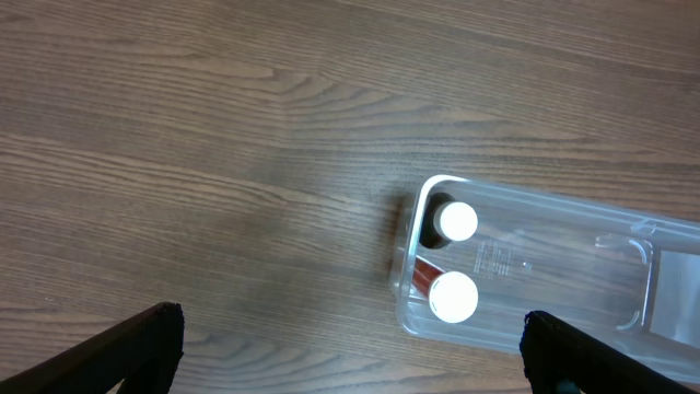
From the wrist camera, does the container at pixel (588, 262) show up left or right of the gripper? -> Going by the photo, right.
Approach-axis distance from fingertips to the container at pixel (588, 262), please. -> 0.256 m ahead.
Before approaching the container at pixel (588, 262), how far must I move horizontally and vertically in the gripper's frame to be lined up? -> It's 0.269 m to the right and 0.169 m down.
